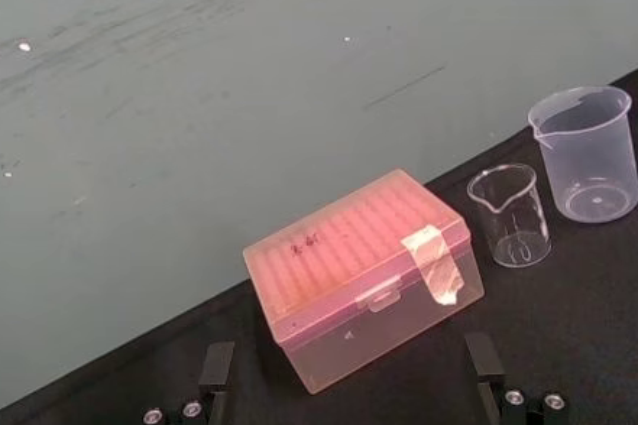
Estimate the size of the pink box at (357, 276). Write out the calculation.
Physical span: about 12.0 cm
Opposite edges: (270, 327), (462, 217)
Span in pixels = sqrt((462 - 270)^2 + (327 - 217)^2) = 221 px
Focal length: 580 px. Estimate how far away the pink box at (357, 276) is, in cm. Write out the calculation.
Distance = focal length * physical span / span in pixels = 580 * 12.0 / 221 = 31.5 cm
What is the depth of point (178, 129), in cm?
63.8
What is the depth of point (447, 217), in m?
0.318
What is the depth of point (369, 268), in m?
0.315
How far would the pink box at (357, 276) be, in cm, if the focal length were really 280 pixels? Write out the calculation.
Distance = focal length * physical span / span in pixels = 280 * 12.0 / 221 = 15.2 cm
